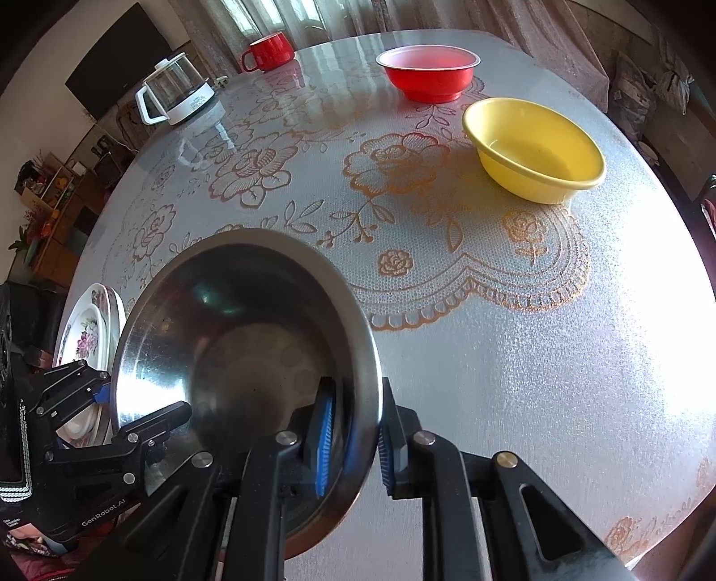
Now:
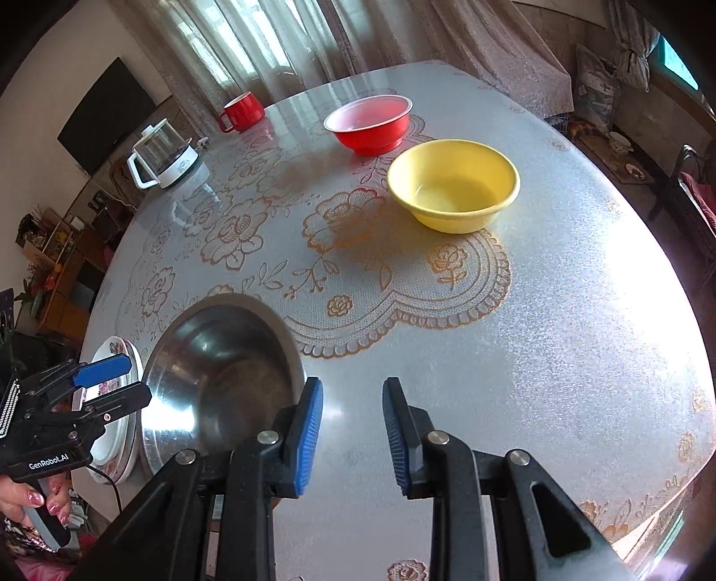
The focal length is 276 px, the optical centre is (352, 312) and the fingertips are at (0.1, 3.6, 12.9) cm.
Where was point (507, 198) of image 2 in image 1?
[597, 175]
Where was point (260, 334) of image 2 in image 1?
[284, 289]
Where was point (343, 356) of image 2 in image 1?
[399, 329]
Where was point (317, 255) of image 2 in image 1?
[363, 198]
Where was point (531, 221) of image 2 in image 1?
[604, 208]
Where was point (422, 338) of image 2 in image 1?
[499, 318]
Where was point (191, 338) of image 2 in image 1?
[190, 286]
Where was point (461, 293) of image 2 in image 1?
[542, 271]
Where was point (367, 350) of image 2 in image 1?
[432, 325]
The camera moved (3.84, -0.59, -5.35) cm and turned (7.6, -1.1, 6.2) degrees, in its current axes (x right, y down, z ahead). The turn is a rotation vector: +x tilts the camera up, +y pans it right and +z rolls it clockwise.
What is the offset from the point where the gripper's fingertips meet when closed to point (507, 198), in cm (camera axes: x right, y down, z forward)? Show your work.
Match in image 1: (597, 175)
Lens distortion: too large to triangulate
Depth ≈ 17.4 cm
Right of the camera ≈ 11.9 cm
Down from the camera ≈ -8.8 cm
From the fingertips = (right, down, depth) - fingertips = (11.9, -8.8, 17.4) - (0.1, 3.6, 12.9) = (11.8, -12.4, 4.5) cm
If I closed now, would that point be between the fingertips? no
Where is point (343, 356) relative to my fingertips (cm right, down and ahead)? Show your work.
Match in image 1: (399, 329)
Lens distortion: small
With the camera's turn undone = (399, 329) rotated by (-7.6, 1.1, -6.2) degrees = (409, 361)
Disparity in x = 409 - 343 = 66 px
Pixels from centre = 409 - 352 = 57 px
Depth = (focal length × move right - pixels from centre × move ahead) / disparity = (276 × 3.84 - 57 × (-5.35)) / 66 = (1059.84 - (-304.95)) / 66 = 1364.79 / 66 = 20.7 cm
Right of the camera = (x - centre x) × depth / focal length = (343 - 352) × 20.7 / 276 = -0.7 cm
Down from the camera = (y - centre y) × depth / focal length = (356 - 312) × 20.7 / 276 = 3.3 cm
From the fingertips = (right, down, depth) - fingertips = (-0.7, 3.3, 20.7) - (0.1, 3.6, 12.9) = (-0.8, -0.3, 7.8) cm
If I closed now, would that point be between the fingertips? no
